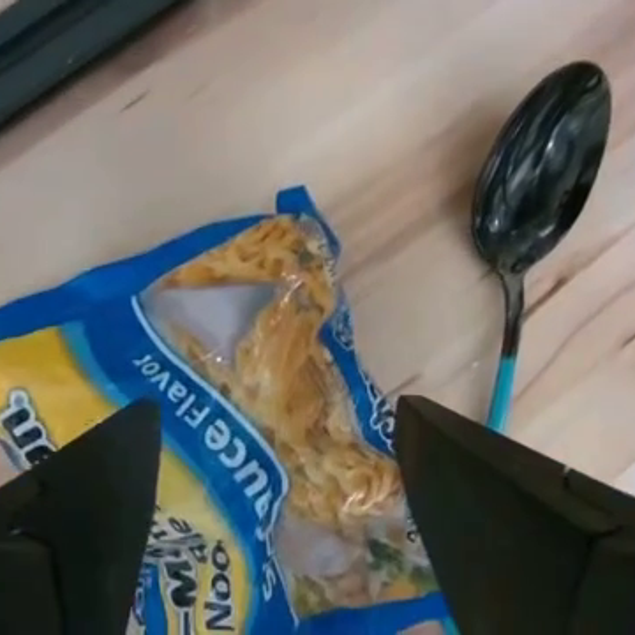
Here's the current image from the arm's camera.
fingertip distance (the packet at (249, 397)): 2.7 cm.
